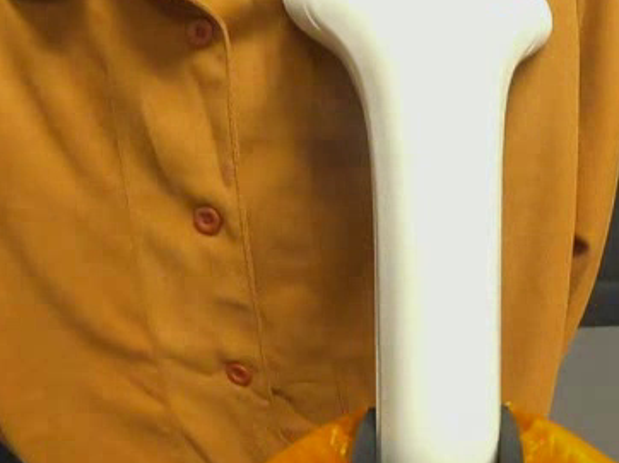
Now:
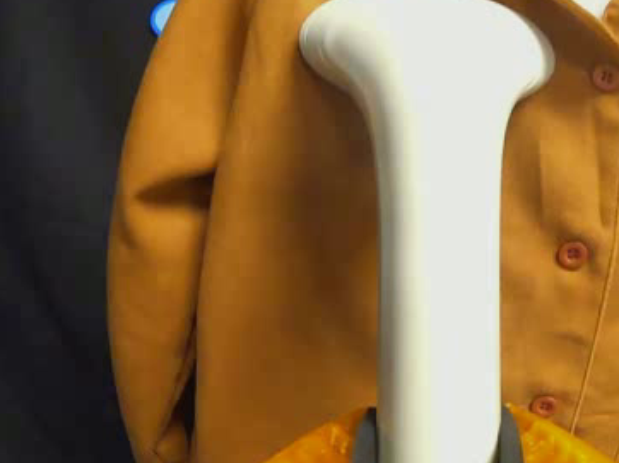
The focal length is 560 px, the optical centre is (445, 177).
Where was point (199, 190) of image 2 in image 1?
out of view
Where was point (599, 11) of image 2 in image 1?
out of view
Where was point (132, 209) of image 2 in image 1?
out of view
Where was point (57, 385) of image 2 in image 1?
out of view
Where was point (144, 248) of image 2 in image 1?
out of view
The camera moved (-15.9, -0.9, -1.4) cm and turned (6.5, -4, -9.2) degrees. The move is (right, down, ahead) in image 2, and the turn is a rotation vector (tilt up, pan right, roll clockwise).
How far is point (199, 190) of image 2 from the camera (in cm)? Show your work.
Same point in image 1: out of view, so can't triangulate
Estimated depth ≈ 25.4 cm
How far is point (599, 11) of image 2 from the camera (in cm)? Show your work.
Same point in image 1: out of view, so can't triangulate
Estimated depth ≈ 25.4 cm
